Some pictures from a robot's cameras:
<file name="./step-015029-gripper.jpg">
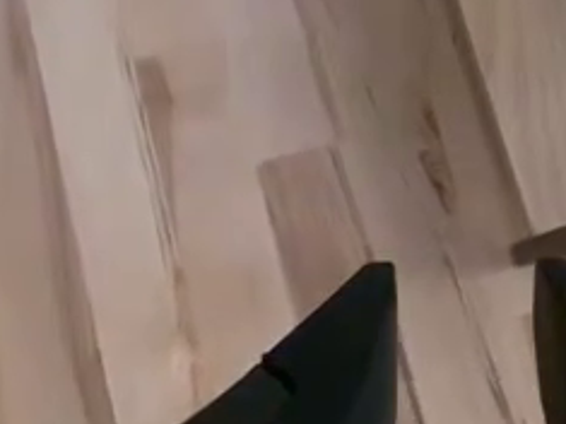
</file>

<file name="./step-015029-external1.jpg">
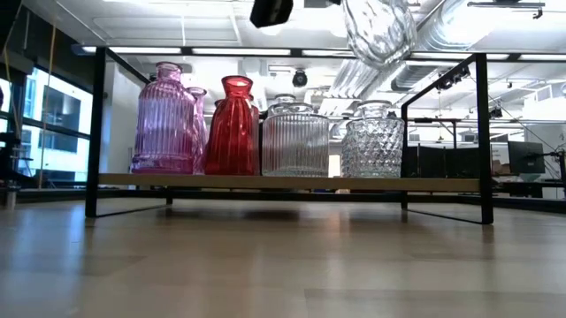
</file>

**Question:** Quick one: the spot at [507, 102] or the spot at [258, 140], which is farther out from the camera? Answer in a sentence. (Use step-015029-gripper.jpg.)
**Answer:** From the camera's viewpoint, the farther of the spot at [258, 140] and the spot at [507, 102] is the spot at [258, 140].

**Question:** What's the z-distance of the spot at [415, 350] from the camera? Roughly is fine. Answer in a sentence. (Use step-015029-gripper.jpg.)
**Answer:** The z-distance from the camera to the spot at [415, 350] is 14 inches.

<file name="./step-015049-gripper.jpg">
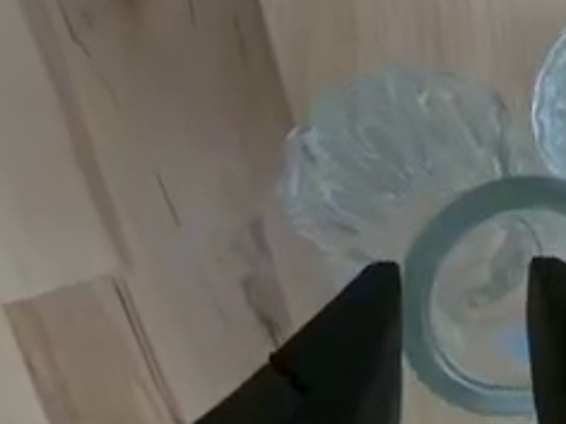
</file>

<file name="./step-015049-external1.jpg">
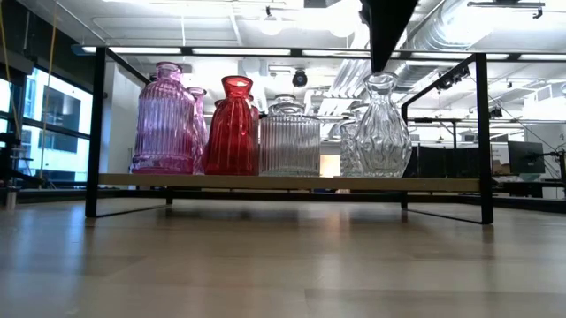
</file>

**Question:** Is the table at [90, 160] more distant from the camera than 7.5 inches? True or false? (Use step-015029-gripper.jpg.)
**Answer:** true

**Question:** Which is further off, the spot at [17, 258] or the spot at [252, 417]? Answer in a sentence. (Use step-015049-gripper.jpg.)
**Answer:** Comparing how far the spot at [17, 258] and the spot at [252, 417] are from the camera, the farther is the spot at [17, 258].

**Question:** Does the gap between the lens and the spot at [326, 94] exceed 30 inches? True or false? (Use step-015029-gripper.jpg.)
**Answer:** false

